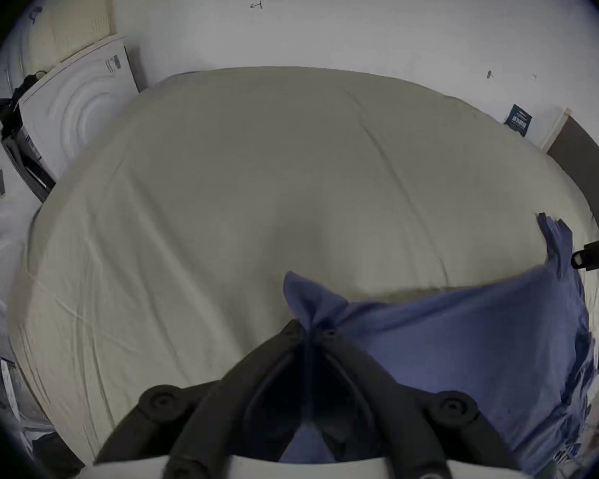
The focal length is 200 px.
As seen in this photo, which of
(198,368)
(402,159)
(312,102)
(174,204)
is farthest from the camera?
(312,102)

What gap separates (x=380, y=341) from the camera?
14.8 centimetres

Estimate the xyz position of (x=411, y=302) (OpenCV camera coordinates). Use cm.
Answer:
(9.7, 5.6, 15.6)

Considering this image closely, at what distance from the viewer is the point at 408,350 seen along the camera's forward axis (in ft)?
0.471

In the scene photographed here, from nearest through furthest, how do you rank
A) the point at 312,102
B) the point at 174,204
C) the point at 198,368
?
1. the point at 198,368
2. the point at 174,204
3. the point at 312,102

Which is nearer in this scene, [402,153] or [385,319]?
[385,319]

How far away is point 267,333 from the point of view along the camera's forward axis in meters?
0.148

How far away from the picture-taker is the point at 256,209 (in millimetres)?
205

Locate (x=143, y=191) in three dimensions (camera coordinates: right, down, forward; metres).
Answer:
(-0.218, -0.065, 0.226)

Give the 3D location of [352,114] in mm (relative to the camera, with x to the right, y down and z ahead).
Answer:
(94, -232, 324)

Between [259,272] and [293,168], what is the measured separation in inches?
5.25

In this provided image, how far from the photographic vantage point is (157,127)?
320 millimetres

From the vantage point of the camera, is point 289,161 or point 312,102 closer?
point 289,161

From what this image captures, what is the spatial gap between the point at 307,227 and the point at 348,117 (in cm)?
25.4

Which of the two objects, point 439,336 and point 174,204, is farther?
point 174,204

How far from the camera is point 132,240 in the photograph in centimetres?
19.0

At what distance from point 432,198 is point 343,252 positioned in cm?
14.7

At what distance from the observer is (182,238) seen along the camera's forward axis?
0.624 ft

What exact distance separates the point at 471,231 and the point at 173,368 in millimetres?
350

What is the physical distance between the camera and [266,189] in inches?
8.64

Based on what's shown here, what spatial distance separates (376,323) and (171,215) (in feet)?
0.779

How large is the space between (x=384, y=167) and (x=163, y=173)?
1.006ft

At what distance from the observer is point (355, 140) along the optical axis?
0.273 metres
